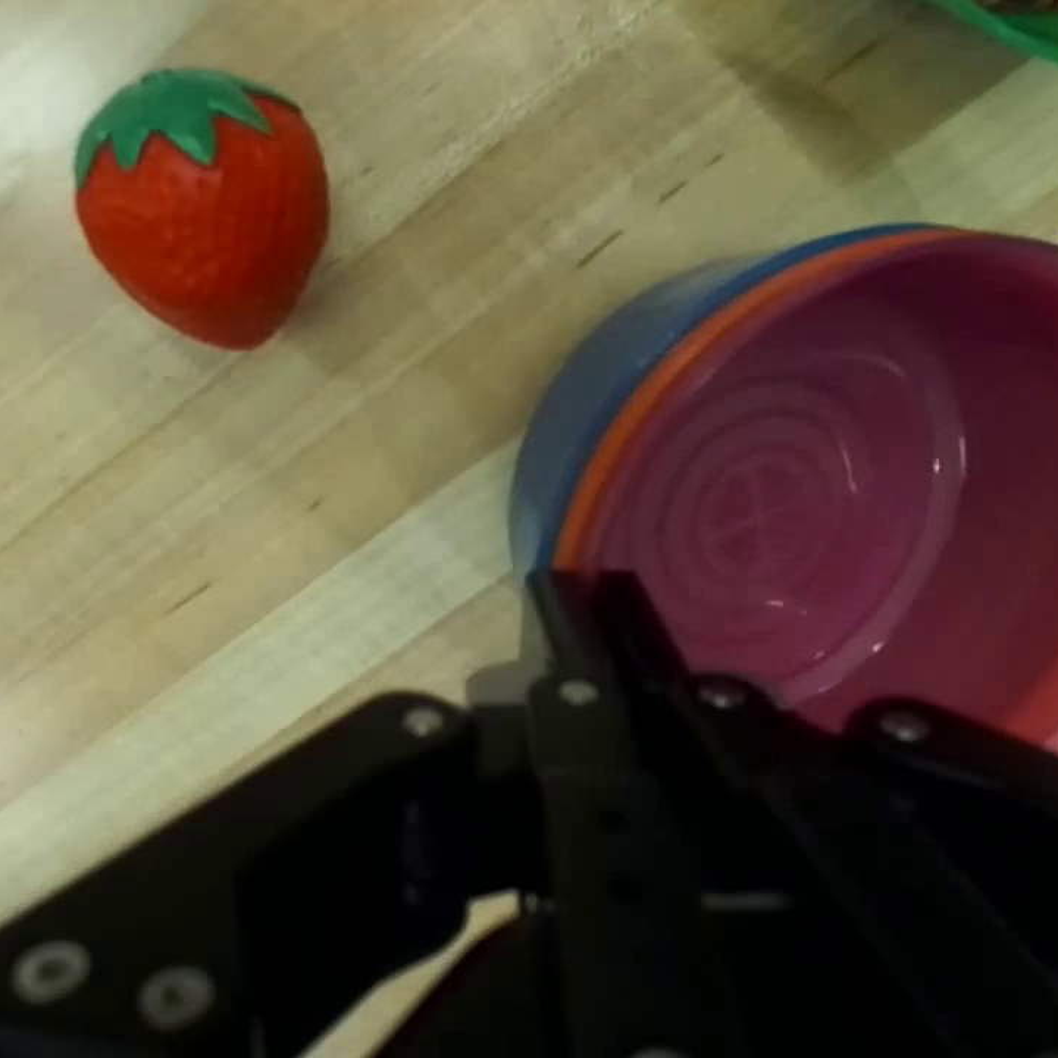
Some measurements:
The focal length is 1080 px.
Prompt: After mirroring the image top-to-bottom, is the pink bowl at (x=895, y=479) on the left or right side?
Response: right

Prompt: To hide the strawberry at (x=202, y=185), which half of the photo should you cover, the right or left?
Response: left

